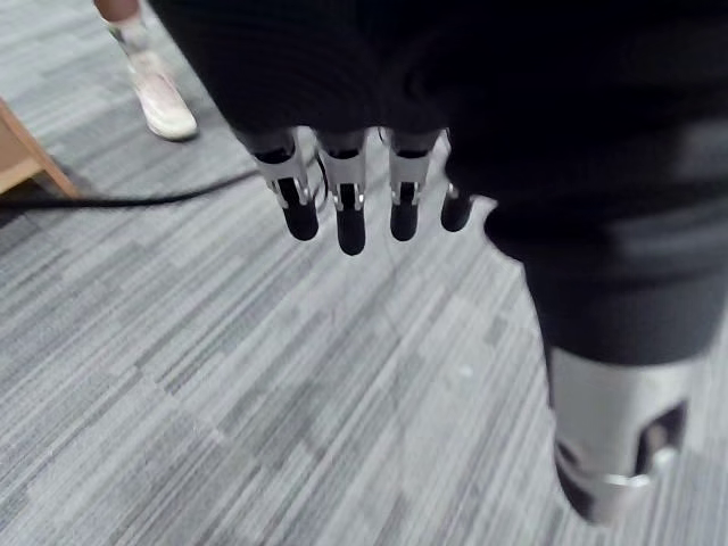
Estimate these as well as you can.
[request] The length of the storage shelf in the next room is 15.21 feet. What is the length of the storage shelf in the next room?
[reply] The storage shelf in the next room is 15.21 feet long.
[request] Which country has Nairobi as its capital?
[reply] Kenya
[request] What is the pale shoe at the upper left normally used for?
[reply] Wearing on a foot
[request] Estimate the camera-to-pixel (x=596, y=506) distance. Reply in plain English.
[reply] It's roughly 16.0 cm from the lens.
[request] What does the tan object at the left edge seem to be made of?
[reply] Wood
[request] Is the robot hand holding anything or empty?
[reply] Empty
